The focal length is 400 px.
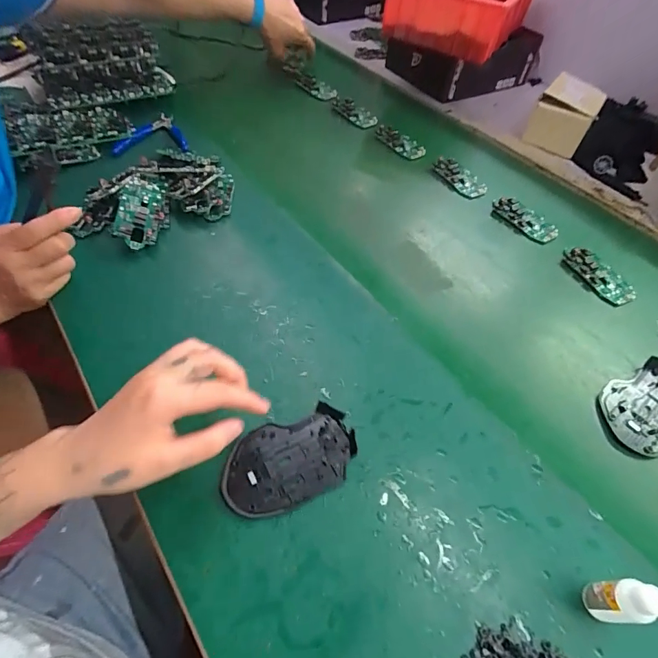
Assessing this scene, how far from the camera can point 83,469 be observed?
270 mm

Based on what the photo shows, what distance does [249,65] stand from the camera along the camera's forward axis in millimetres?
962

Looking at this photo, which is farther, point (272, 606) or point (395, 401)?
point (395, 401)

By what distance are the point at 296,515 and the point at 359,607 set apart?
0.08 metres

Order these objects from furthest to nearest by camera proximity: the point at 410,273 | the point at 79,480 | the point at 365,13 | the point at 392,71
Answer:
1. the point at 365,13
2. the point at 392,71
3. the point at 410,273
4. the point at 79,480

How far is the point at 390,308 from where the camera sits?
1.507 ft

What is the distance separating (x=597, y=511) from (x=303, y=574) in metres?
0.25

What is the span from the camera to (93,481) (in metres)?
0.27

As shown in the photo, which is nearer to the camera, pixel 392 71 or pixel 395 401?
pixel 395 401

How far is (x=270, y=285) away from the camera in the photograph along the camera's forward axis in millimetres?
470

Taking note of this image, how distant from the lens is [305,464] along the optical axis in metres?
0.35

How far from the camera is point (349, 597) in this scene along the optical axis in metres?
0.29

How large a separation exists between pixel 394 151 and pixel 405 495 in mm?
552

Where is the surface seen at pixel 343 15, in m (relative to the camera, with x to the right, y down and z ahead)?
(0.037, -0.794, 1.026)

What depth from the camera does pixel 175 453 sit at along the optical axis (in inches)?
11.09

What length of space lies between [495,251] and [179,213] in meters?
0.42

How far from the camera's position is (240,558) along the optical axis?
30.4 cm

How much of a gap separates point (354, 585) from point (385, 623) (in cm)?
3.1

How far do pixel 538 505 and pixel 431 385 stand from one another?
134 mm

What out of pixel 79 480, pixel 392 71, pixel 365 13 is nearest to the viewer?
pixel 79 480

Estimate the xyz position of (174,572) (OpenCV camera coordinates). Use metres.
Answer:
(-0.116, 0.182, 0.303)

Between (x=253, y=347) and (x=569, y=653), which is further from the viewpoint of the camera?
(x=253, y=347)

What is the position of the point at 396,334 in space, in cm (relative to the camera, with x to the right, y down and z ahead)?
(7.4, 0.6, 44.0)
